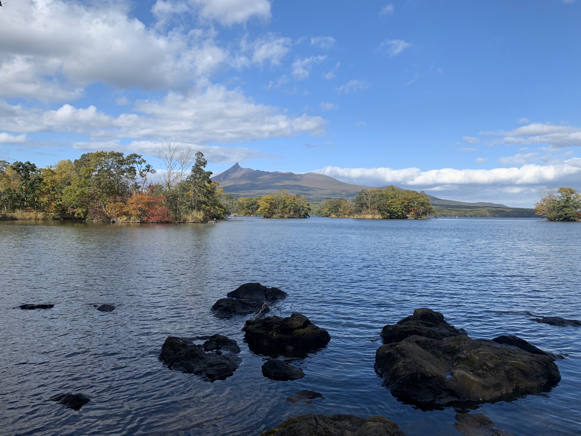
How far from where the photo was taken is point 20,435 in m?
7.68

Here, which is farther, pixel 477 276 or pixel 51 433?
pixel 477 276

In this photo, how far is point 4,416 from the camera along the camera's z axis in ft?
27.5

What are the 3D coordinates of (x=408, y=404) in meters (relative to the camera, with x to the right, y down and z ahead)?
(3.15, 4.98, 9.55)

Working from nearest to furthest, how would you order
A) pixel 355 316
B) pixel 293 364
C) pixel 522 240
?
pixel 293 364 < pixel 355 316 < pixel 522 240

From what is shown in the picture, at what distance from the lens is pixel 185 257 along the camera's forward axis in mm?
35031

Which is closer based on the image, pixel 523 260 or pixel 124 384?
pixel 124 384

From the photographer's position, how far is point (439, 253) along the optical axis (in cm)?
4409

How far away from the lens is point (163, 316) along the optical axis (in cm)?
1642

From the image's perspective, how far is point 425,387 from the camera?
998 centimetres

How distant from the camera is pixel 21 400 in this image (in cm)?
904

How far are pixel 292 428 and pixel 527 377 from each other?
780cm

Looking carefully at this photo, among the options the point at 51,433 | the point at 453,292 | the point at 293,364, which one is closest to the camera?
the point at 51,433

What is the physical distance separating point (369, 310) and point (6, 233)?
58275 mm

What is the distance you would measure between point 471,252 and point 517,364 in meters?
38.0

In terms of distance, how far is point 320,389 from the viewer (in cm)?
1021

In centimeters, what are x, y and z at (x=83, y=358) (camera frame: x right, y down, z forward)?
(-680, 462, 1171)

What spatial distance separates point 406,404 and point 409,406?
0.25ft

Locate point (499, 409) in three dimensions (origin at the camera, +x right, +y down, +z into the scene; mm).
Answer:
(5426, 4963, 9266)

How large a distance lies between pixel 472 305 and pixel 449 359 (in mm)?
9298

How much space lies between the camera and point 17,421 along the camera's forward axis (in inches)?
323

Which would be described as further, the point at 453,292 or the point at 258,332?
the point at 453,292

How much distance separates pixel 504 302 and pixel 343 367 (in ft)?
44.3
